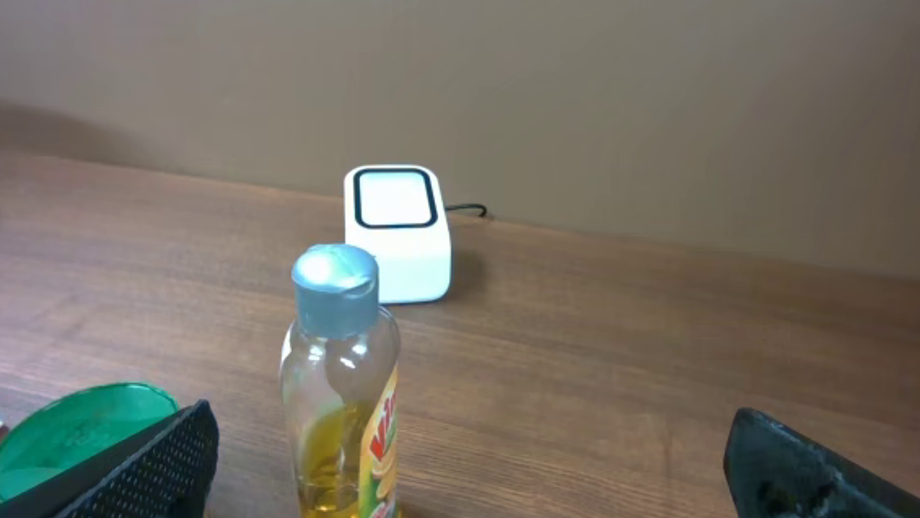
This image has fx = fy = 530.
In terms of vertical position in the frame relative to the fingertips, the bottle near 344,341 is further up.
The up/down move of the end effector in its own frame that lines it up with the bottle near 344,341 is 45 millimetres down.
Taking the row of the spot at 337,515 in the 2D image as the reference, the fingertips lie above it.
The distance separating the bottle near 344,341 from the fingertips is 112 millimetres.
